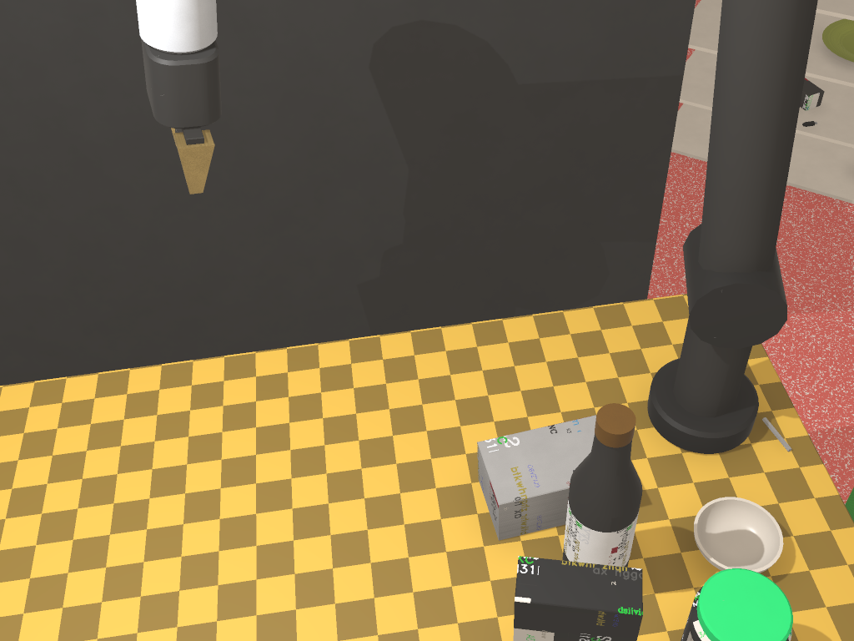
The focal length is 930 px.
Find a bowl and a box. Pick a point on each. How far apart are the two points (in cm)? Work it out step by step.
Bowl: pixel (737, 535), depth ≈ 89.0 cm
Box: pixel (532, 475), depth ≈ 87.8 cm
Offset in the image plane ≈ 20.6 cm
Depth offset = 89.0 - 87.8 = 1.2 cm
Distance = √(offset in the image plane² + depth offset²) = √(20.6² + 1.2²) = 20.6 cm
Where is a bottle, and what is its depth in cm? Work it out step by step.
Location: (605, 494)
Edge pixels: (571, 480), (641, 487)
Span in pixels = √((641 - 571)² + (487 - 480)²) = 70 px
Real span ≈ 5.7 cm
Depth = focal length × real span / span in pixels = 930 × 5.7 / 70 = 75.7 cm
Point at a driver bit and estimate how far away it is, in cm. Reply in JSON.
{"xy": [776, 434], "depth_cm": 96.7}
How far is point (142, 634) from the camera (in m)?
0.859
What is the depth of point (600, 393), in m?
1.023
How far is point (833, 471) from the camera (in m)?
1.684
